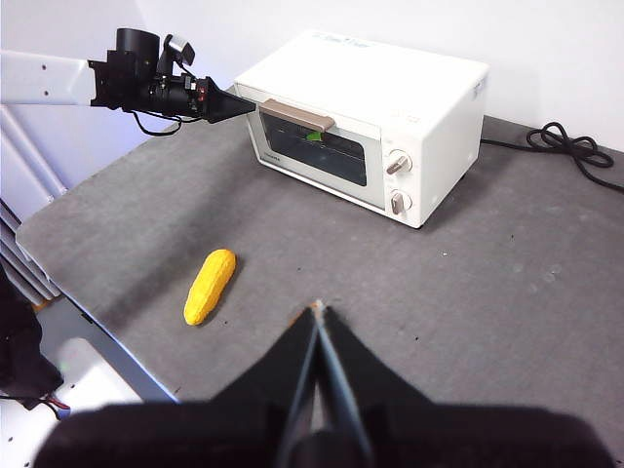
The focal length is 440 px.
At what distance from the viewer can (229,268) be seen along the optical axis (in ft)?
2.275

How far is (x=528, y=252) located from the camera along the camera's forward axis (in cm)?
66.6

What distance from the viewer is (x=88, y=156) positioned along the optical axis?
61.54 inches

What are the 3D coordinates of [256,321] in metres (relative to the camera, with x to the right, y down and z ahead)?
(-0.093, 0.131, 0.651)

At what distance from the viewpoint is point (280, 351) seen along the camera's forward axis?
9.9 cm

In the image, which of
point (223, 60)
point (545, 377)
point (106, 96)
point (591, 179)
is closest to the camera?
point (545, 377)

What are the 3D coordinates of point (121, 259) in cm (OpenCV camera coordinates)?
(-34.7, 4.7, 77.2)

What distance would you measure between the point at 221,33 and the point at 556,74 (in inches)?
35.17

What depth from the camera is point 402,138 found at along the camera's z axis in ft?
1.926

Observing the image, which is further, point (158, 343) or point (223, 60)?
point (223, 60)

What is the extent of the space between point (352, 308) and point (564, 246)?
1.090 ft

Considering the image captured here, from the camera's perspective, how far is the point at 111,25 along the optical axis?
1.440 m

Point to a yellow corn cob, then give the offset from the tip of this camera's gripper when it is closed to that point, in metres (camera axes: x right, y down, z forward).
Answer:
(211, 285), offset (-0.164, 0.053, 0.528)

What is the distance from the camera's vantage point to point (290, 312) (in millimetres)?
652

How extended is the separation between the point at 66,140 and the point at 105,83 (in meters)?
1.042

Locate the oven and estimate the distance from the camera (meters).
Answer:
(379, 97), 0.637 meters

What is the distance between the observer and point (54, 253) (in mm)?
804

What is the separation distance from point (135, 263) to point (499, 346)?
0.590 m

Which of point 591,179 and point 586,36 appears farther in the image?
point 591,179
